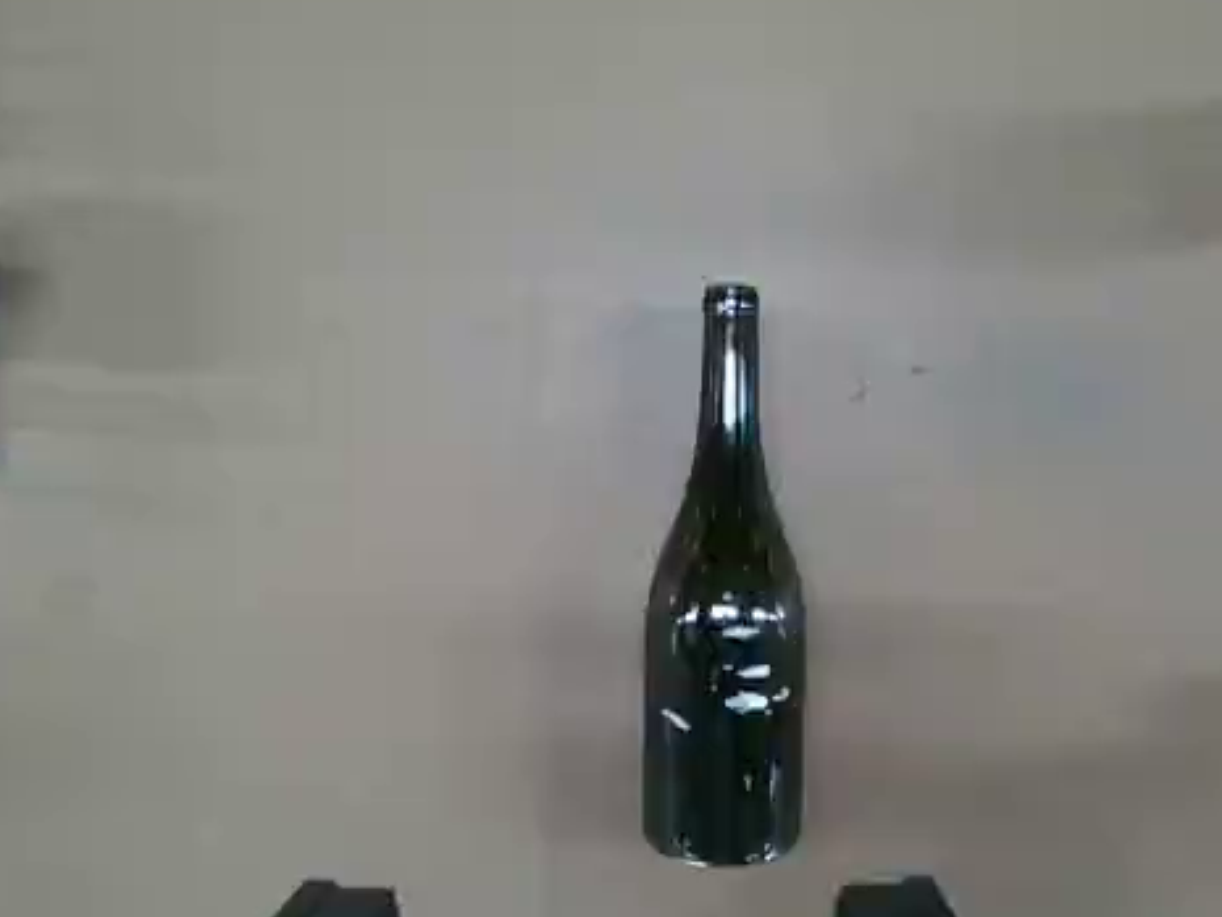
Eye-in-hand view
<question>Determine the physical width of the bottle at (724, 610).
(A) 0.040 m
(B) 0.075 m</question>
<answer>B</answer>
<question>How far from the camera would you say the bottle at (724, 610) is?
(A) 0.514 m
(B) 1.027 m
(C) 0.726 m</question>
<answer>A</answer>
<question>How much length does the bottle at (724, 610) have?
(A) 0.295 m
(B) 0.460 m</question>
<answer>A</answer>
